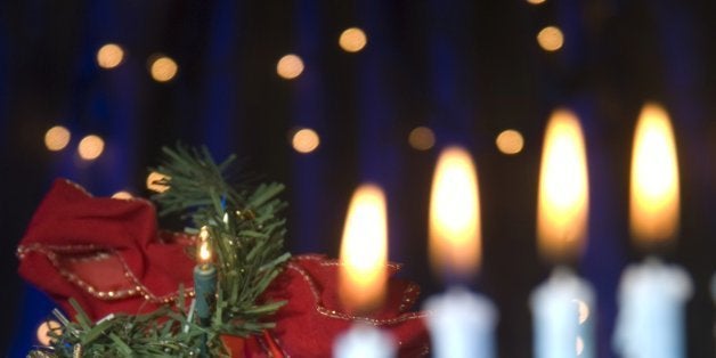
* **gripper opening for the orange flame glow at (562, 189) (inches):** 0.4
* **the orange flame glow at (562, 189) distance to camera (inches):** 11.4
